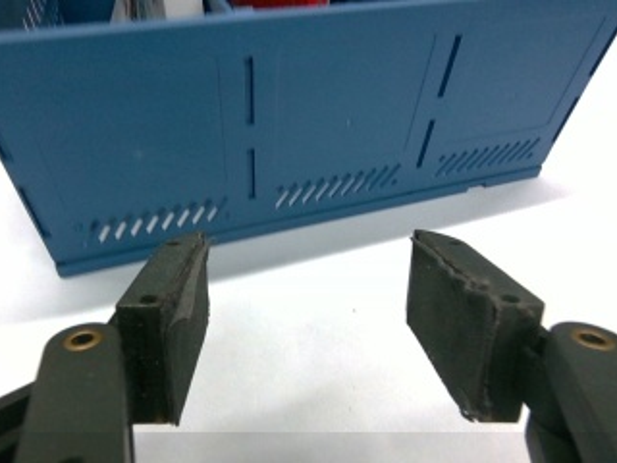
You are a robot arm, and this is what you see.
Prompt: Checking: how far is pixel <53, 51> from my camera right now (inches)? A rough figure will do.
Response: 4 in

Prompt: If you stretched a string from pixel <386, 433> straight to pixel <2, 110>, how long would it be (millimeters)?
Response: 154 mm

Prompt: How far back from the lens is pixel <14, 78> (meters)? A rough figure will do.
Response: 0.11 m

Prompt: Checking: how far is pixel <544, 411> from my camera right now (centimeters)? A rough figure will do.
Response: 7 cm

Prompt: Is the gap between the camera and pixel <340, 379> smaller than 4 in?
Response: No

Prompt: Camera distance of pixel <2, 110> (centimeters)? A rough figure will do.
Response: 12 cm

